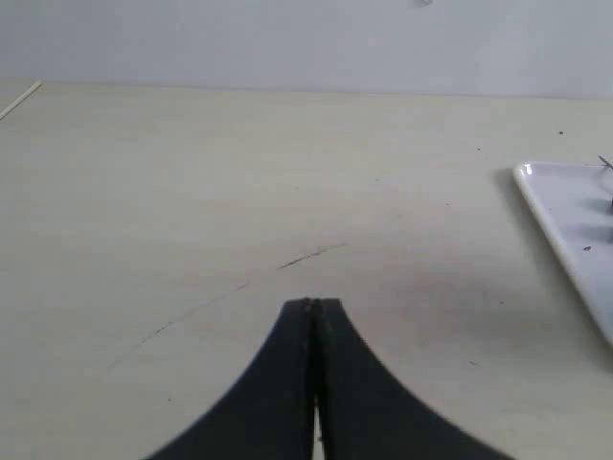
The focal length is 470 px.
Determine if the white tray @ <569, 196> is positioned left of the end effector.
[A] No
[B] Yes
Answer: A
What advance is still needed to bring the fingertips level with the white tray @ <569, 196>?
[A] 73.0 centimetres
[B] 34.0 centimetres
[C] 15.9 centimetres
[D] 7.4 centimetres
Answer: B
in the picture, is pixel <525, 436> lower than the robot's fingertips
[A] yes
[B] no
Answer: A
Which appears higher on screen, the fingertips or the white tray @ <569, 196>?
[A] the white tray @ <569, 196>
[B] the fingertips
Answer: A
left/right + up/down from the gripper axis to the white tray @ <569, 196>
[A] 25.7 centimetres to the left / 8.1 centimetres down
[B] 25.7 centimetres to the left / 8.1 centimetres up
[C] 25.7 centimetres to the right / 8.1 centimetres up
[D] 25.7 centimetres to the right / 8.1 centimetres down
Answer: D
